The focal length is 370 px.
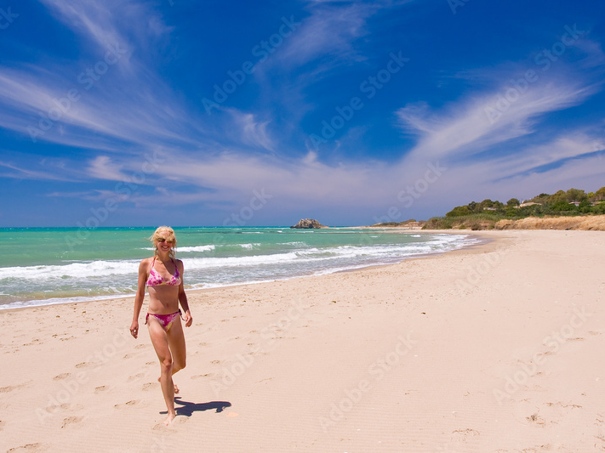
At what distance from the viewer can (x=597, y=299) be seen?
7.64 meters

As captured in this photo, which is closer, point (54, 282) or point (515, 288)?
point (515, 288)

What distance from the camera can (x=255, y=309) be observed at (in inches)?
344

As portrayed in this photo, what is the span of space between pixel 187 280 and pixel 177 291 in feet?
37.2

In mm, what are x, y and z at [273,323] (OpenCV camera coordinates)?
(-576, 1940, 7264)

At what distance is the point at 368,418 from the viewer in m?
3.53

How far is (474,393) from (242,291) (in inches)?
343

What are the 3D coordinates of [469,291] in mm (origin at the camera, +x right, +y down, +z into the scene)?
(4208, 1686, 9342)

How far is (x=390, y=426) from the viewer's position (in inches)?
133

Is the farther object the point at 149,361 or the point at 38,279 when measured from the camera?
the point at 38,279

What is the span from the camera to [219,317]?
8.04 meters

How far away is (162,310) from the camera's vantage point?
12.5 feet

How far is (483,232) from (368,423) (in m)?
63.9

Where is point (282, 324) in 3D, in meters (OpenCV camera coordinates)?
(-0.40, 1.93, 7.16)

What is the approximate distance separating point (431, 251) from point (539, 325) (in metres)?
21.6

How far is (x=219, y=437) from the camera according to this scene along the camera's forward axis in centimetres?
337

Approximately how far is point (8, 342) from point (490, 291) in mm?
10363

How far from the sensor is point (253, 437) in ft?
10.9

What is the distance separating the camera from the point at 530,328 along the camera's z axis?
19.8ft

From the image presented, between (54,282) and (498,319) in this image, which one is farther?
(54,282)

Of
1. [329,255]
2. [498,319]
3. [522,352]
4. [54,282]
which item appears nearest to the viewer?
[522,352]

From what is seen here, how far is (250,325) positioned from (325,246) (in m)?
30.2

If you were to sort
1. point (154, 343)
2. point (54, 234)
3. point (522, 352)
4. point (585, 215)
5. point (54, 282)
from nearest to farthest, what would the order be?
1. point (154, 343)
2. point (522, 352)
3. point (54, 282)
4. point (585, 215)
5. point (54, 234)
